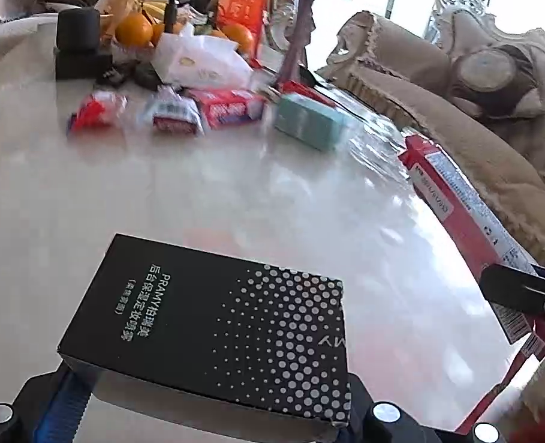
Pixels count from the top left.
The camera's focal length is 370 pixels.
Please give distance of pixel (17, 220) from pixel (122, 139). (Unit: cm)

Around 16.8 cm, point to point.

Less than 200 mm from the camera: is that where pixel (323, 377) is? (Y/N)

Y

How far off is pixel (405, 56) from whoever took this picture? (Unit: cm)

It's about 144.4 cm away.

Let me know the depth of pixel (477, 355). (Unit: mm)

Estimated at 252 mm.

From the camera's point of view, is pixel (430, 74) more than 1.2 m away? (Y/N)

Y

